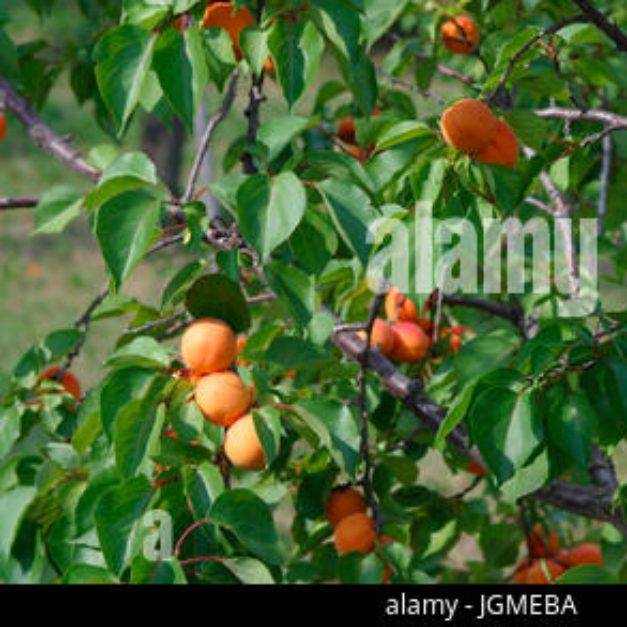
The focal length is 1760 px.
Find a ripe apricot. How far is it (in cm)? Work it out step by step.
Position in the image: (245, 444)
Edges: (240, 418), (251, 469)
Apparent size = √((251 - 240)² + (469 - 418)²) = 52 px
Actual size ≈ 4.1 cm
Distance from the camera = focal length · actual size / apparent size = 1760 · 4.1 / 52 = 138.8 cm
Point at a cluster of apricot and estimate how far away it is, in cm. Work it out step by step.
Position in the image: (223, 390)
Edges: (197, 319), (251, 469)
Apparent size = √((251 - 197)² + (469 - 319)²) = 159 px
Actual size ≈ 12.5 cm
Distance from the camera = focal length · actual size / apparent size = 1760 · 12.5 / 159 = 138.4 cm
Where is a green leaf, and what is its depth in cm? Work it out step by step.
Position in the image: (123, 69)
Edges: (120, 129), (129, 26)
Apparent size = √((129 - 120)² + (129 - 26)²) = 103 px
Actual size ≈ 7.9 cm
Distance from the camera = focal length · actual size / apparent size = 1760 · 7.9 / 103 = 135.0 cm
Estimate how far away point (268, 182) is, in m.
1.306
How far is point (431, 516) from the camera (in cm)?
183.7
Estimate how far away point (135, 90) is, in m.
1.354
